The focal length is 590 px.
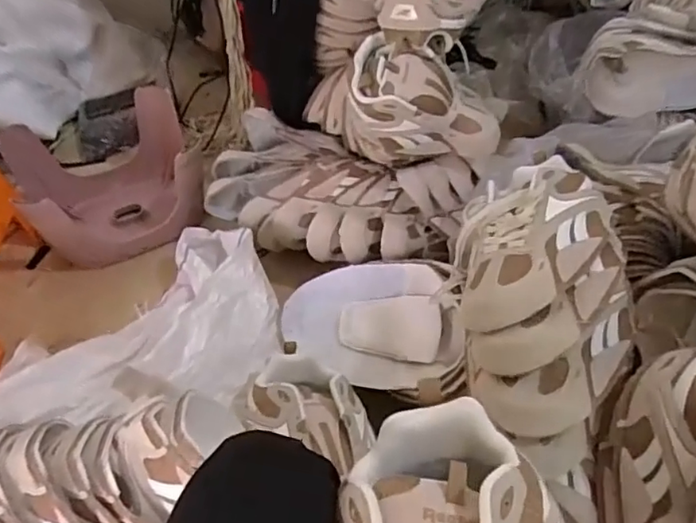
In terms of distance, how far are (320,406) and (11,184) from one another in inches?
28.09

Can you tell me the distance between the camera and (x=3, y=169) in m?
1.020

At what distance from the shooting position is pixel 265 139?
1009 millimetres

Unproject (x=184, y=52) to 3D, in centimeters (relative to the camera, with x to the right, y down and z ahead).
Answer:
(-37.0, -47.1, 133.1)

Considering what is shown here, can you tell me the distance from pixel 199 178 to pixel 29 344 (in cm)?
37.0

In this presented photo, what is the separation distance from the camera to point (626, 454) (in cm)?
57.5

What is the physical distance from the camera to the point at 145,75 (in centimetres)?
134.2

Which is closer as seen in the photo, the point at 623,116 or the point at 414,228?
the point at 414,228

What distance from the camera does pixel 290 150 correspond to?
0.982 meters

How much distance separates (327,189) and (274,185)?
95 mm

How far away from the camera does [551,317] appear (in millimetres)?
580

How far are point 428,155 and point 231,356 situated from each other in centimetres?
40.1

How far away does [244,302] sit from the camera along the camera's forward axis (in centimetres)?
80.1

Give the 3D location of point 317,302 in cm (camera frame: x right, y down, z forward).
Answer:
(-4.3, 5.7, 82.8)

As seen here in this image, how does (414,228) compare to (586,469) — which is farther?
(414,228)

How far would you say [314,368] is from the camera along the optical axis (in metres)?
0.740

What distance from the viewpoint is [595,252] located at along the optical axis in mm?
617

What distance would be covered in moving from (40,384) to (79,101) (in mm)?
808

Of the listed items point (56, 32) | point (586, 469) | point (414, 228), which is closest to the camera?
point (586, 469)

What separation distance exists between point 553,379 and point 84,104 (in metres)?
1.174

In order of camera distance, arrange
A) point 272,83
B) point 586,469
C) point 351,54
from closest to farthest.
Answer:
point 586,469 → point 351,54 → point 272,83

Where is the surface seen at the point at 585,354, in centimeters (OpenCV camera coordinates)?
(24.2, 9.5, 59.7)

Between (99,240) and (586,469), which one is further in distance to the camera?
(99,240)
